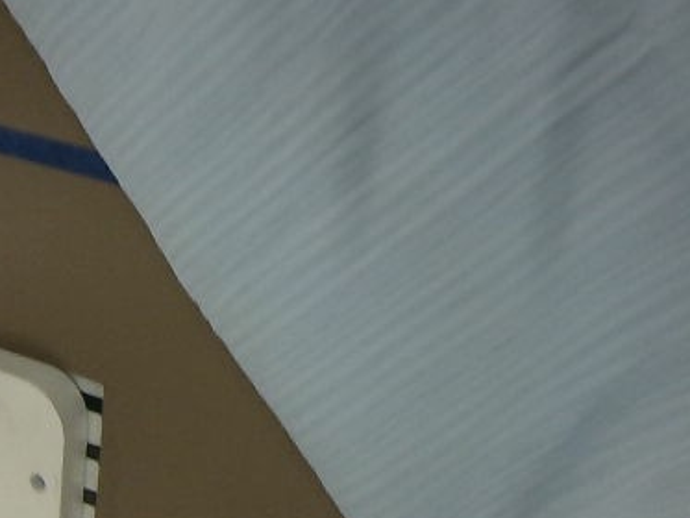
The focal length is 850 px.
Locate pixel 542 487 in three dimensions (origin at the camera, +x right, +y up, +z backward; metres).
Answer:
(0.059, -0.068, -0.256)

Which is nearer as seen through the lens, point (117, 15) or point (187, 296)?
point (117, 15)

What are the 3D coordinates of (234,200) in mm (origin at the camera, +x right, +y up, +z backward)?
(-34, 18, -264)

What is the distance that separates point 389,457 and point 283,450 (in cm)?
5.3

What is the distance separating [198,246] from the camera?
27.4 cm

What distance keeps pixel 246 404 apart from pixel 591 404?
0.124 m

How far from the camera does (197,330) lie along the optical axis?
1.004 ft

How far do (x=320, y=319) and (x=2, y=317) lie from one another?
5.72 inches

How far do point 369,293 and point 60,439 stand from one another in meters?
0.156

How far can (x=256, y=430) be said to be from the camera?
0.311m

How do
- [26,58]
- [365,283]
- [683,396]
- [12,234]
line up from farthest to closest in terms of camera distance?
[12,234], [26,58], [365,283], [683,396]

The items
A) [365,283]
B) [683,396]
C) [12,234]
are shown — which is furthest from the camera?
[12,234]

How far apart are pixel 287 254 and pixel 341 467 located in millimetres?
73

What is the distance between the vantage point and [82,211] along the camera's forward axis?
1.008 feet

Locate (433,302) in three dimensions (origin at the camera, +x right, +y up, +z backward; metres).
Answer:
(0.026, -0.013, -0.253)

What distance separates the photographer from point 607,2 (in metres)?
0.215

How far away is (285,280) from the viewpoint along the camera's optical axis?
0.865 ft

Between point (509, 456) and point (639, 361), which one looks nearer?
point (639, 361)

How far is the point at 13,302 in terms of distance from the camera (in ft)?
1.088

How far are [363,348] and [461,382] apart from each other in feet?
0.103

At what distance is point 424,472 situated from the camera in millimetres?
268

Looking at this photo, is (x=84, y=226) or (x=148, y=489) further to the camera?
(x=148, y=489)

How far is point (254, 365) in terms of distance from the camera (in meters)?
0.282
